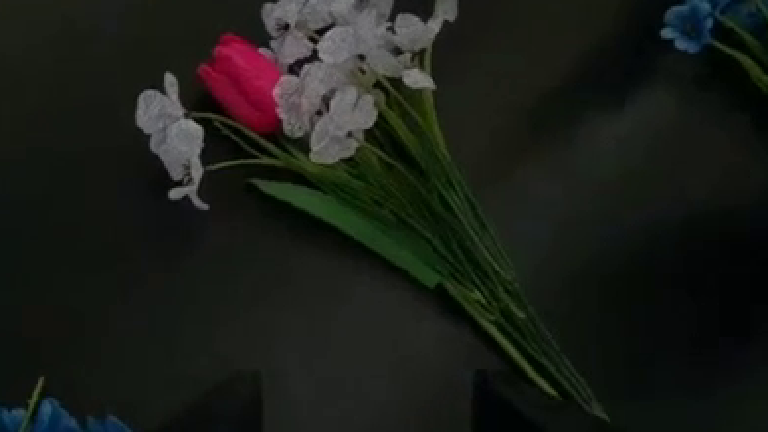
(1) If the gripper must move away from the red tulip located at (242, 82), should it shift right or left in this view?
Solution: right
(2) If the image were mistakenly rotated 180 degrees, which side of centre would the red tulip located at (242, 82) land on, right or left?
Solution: right
